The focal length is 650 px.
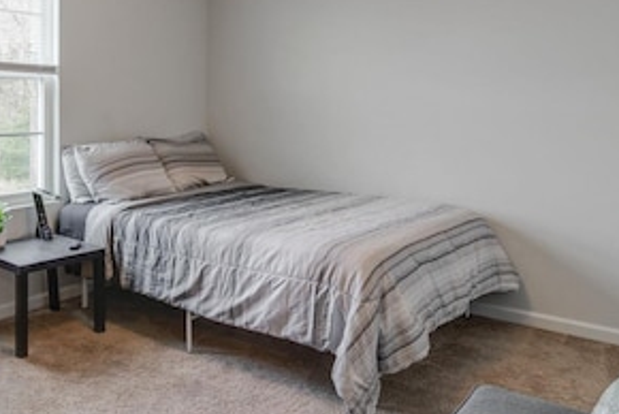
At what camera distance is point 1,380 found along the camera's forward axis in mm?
2752

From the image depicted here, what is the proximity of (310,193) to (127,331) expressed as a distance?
1474 mm

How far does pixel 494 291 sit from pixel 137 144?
2139 millimetres

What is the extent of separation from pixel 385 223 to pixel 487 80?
1180 mm

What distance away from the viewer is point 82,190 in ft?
12.1

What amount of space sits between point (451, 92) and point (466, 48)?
27cm

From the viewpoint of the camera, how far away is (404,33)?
4.11 metres

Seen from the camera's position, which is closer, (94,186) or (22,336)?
(22,336)

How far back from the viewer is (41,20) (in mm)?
3540

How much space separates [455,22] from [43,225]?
2631 millimetres

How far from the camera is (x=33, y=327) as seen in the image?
3.37m

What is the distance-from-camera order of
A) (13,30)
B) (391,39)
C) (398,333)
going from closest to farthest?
(398,333), (13,30), (391,39)

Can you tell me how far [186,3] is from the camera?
456cm

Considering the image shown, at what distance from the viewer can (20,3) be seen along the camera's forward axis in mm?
3397

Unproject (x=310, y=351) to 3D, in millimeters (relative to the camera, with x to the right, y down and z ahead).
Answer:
(-23, 693, 3408)

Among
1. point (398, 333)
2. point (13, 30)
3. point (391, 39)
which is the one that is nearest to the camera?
point (398, 333)

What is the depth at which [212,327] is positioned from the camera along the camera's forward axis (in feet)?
12.0

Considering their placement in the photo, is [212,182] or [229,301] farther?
[212,182]

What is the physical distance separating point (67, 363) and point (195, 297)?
2.18 feet

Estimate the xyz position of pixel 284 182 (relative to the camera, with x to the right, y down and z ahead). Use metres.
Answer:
(-0.19, -0.18, 4.67)

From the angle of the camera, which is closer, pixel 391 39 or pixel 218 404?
pixel 218 404

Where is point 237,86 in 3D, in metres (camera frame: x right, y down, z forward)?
(-0.53, -0.88, 4.74)

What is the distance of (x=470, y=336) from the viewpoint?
383 cm
